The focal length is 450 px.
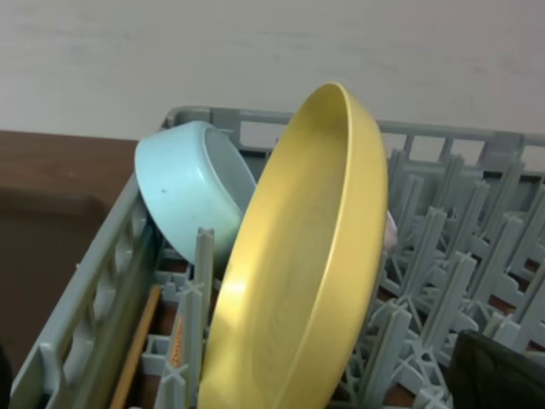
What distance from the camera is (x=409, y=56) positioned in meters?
0.565

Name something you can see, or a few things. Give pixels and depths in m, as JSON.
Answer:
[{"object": "wooden chopsticks", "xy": [129, 365], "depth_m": 0.268}]

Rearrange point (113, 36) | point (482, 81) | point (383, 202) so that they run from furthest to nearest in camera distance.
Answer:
point (482, 81)
point (113, 36)
point (383, 202)

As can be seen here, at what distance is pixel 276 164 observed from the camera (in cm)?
28.9

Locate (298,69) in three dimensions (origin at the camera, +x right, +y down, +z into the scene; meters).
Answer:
(0.031, -0.168, 0.562)

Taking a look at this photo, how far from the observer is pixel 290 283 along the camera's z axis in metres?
0.261

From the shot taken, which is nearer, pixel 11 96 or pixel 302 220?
pixel 302 220

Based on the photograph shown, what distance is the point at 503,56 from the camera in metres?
0.574

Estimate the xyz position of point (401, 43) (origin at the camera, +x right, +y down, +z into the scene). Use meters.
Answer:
(0.153, -0.194, 0.557)

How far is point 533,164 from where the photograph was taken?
511 millimetres

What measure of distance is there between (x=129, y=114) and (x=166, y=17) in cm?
13.4

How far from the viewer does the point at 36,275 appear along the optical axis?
1.145 ft

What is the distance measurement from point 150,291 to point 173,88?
320mm

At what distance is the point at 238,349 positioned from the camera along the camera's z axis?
0.274 meters

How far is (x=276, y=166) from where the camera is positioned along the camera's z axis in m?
0.289

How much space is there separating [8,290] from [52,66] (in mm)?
333

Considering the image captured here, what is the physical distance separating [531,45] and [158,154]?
49.4 centimetres

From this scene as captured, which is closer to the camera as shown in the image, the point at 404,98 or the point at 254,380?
the point at 254,380
